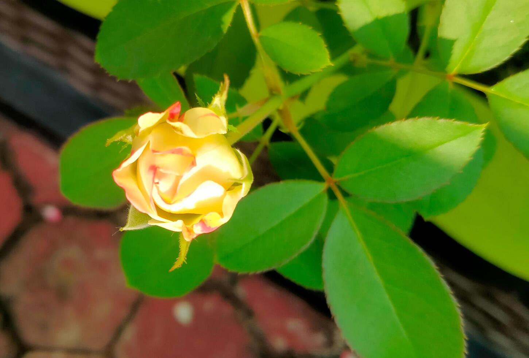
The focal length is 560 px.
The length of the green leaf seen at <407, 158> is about 2 inches.
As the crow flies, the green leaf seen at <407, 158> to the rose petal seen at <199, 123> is 3 inches.
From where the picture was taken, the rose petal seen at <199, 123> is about 6 inches away.
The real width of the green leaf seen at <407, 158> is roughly 1 inch.
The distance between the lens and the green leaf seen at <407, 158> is 7 inches.
